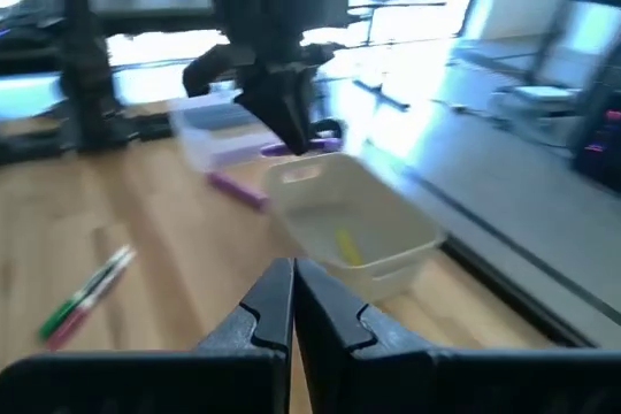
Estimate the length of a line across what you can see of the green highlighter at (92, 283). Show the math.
Actual size ≈ 13.3 cm
Endpoints: (39, 336), (128, 248)
Size in the image = √((128 − 39)² + (336 − 248)²) = 125 px
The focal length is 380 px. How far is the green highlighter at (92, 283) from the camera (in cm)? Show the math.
Distance = focal length × actual size / size in the image = 380 × 13.3 / 125 = 40.4 cm
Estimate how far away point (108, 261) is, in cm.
44.6
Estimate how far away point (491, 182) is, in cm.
230.2
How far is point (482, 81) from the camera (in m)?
3.71
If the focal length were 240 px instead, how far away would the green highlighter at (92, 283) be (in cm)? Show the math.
Distance = focal length × actual size / size in the image = 240 × 13.3 / 125 = 25.5 cm
